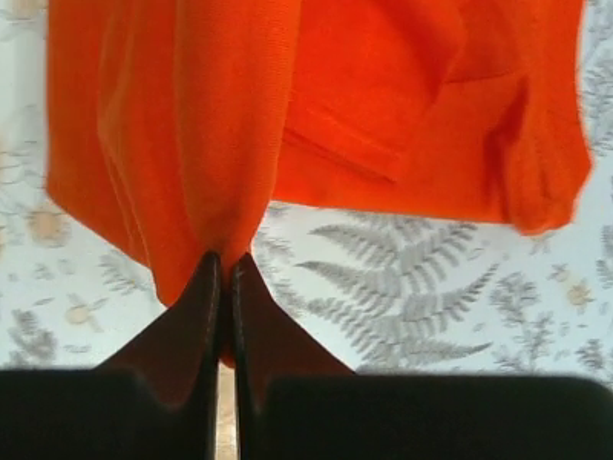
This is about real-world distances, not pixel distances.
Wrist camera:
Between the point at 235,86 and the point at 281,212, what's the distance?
approx 15.1 centimeters
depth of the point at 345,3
Its depth is about 26.9 centimeters.
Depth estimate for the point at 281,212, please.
It's 29.8 centimeters away.
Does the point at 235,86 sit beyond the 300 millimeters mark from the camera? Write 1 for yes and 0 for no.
0
